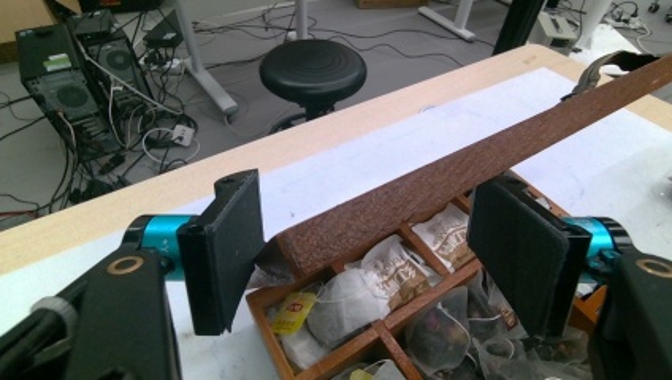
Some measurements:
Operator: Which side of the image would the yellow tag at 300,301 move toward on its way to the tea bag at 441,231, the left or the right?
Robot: right
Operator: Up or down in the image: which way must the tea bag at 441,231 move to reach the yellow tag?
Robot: down
